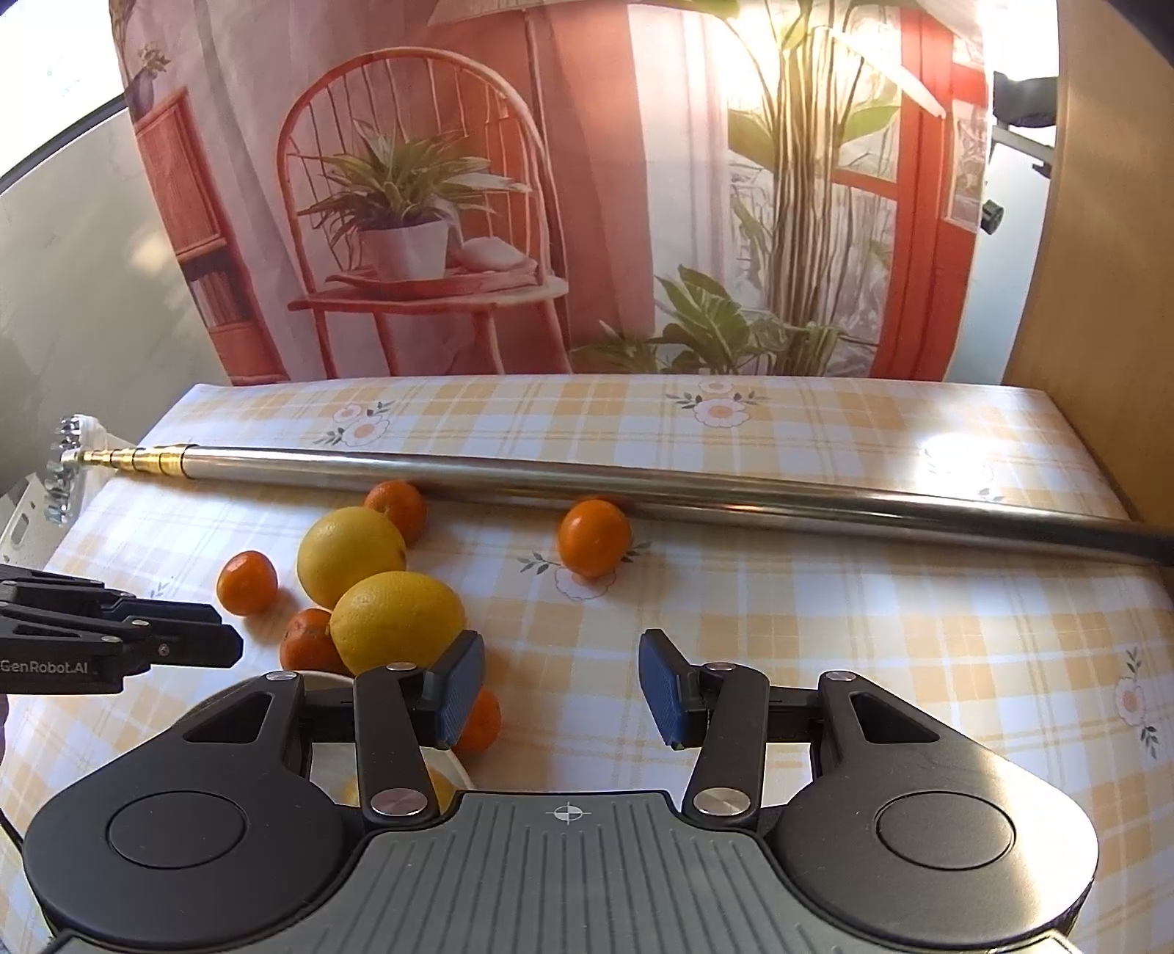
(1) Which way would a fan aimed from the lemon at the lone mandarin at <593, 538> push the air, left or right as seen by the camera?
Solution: right
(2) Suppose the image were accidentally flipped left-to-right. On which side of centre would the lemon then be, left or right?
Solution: right
